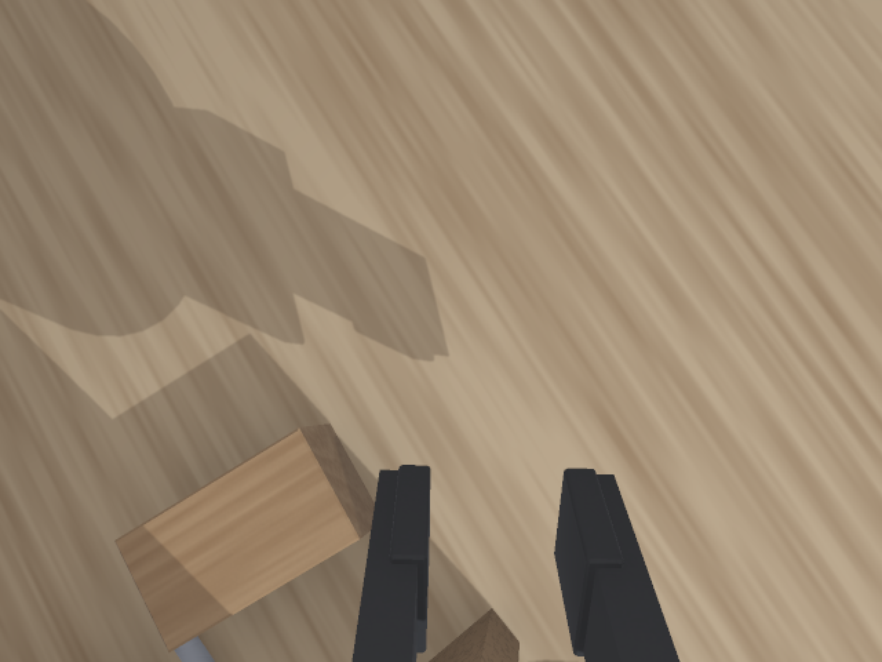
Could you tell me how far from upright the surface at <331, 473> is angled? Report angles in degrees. 1°
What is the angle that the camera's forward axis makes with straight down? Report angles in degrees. 10°
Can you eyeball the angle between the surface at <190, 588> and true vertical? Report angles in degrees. 90°
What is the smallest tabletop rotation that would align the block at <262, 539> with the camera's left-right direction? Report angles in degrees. 31°
